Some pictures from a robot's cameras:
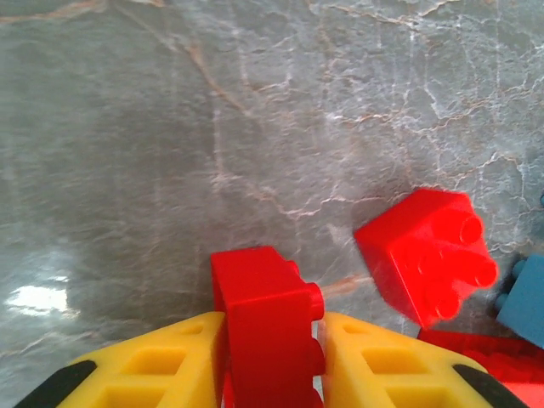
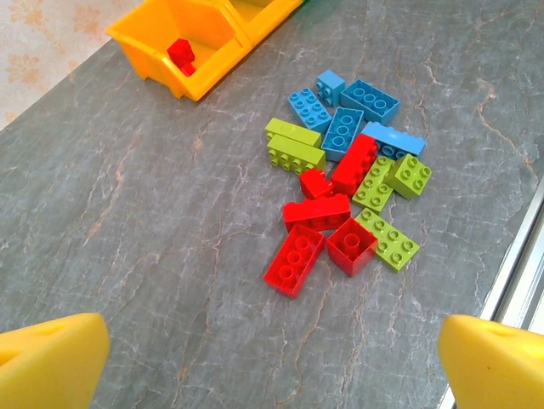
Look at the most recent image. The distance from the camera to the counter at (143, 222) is 15.6in.
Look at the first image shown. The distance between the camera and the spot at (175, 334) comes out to 3.0in.
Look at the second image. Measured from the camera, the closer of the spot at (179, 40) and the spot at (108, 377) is the spot at (108, 377).
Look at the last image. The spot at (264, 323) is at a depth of 12.2in.
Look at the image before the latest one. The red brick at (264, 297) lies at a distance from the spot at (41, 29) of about 3.1in.
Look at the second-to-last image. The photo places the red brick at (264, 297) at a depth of 2.9in.
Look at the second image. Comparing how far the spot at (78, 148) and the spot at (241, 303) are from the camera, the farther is the spot at (78, 148).
